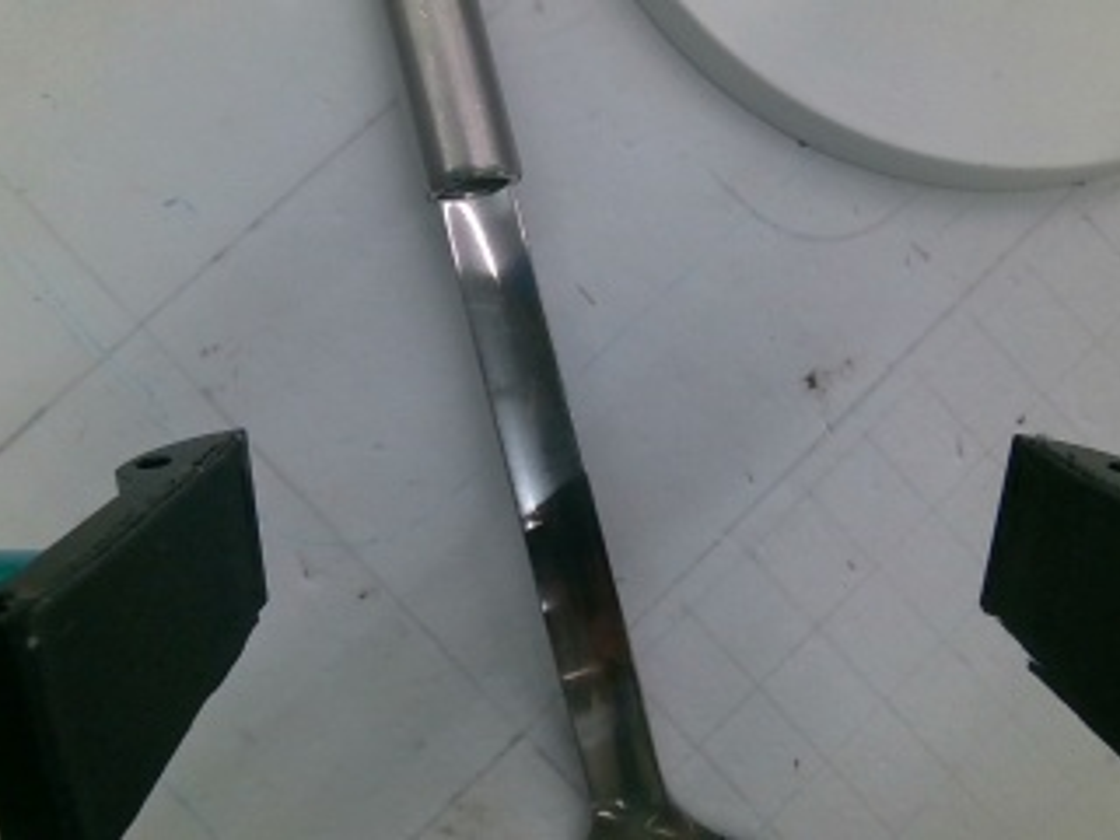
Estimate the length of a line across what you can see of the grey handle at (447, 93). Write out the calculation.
Actual span ~ 1.9 cm
Opposite edges: (412, 102), (494, 83)
Apparent span = sqrt((494 - 412)**2 + (102 - 83)**2) = 84 px
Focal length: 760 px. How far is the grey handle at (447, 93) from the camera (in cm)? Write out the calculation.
Distance from the camera = focal length * actual span / apparent span = 760 * 1.9 / 84 = 17.2 cm
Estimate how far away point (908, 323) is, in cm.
18.2
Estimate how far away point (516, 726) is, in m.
0.173
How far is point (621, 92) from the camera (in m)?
0.181
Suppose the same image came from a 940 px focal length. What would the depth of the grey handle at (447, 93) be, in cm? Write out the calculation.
Distance from the camera = focal length * actual span / apparent span = 940 * 1.9 / 84 = 21.3 cm
